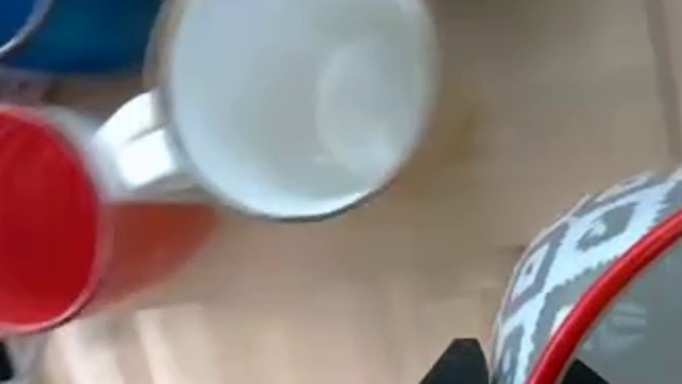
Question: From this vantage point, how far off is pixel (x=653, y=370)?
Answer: 12.4 centimeters

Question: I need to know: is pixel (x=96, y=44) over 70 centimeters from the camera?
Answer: no

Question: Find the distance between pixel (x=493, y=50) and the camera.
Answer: 35.7 centimeters

